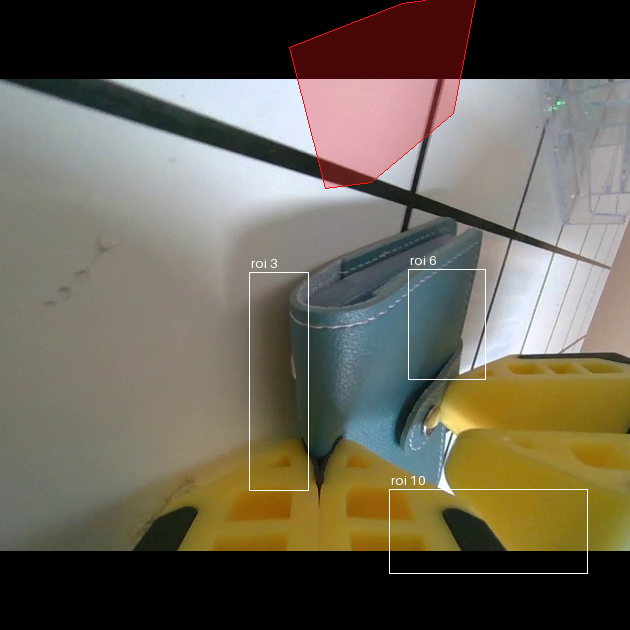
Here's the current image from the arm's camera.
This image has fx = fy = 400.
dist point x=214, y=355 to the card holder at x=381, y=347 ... 3.4 cm
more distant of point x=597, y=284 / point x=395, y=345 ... point x=597, y=284
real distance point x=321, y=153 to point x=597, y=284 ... 53.7 cm
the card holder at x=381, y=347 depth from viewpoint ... 8.3 cm
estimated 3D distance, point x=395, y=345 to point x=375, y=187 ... 3.8 cm
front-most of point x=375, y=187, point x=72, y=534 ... point x=72, y=534
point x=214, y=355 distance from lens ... 7.5 cm
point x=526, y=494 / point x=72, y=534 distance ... 8.7 cm
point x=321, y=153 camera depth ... 7.9 cm
